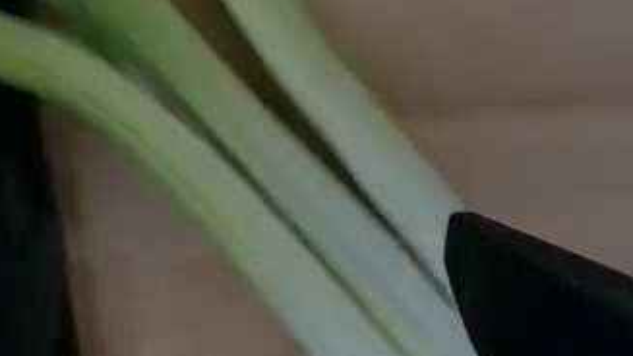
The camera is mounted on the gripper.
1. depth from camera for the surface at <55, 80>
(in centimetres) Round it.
About 16 cm
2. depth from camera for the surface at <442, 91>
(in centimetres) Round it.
About 20 cm
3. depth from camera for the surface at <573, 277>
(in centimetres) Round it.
About 9 cm
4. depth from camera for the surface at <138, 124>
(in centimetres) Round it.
About 17 cm
